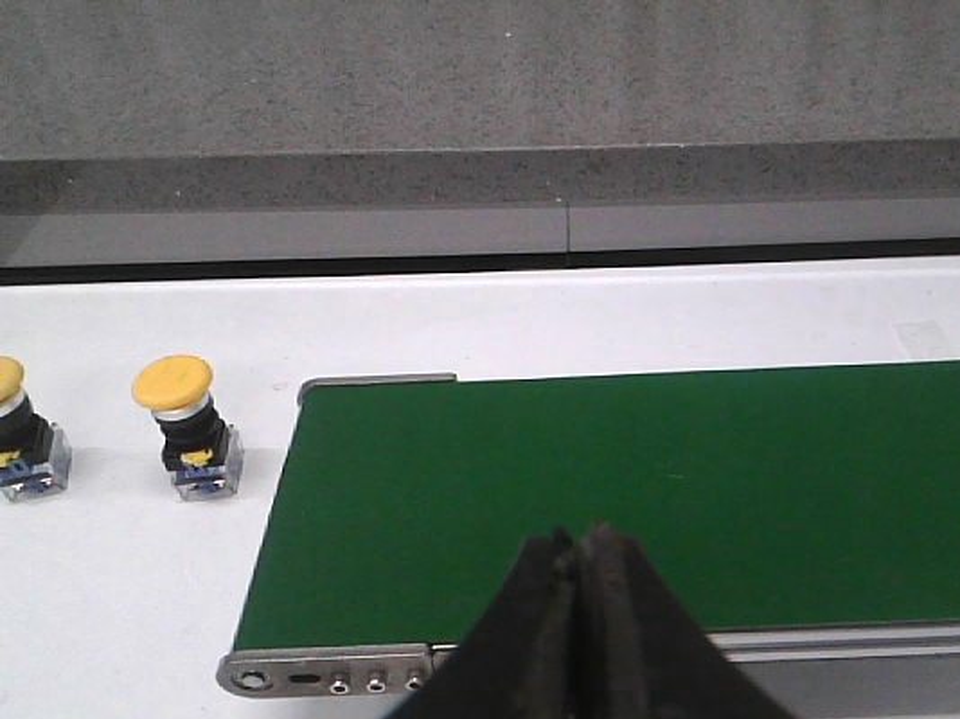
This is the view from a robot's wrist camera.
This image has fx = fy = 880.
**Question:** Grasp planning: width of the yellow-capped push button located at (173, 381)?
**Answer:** 3.6 cm

